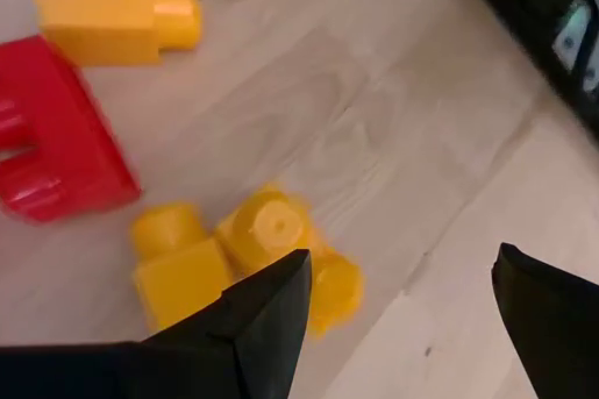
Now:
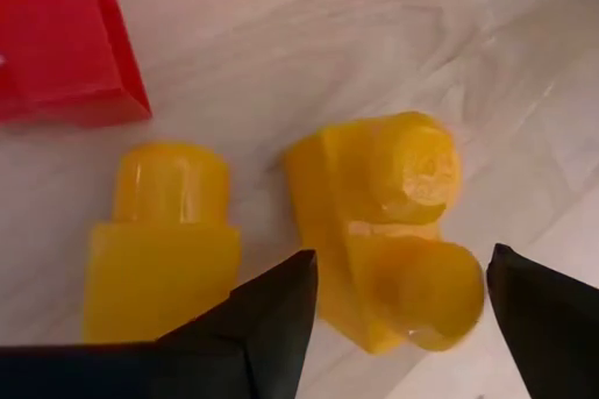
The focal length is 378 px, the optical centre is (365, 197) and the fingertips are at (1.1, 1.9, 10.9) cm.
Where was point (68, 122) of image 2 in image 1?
[91, 210]
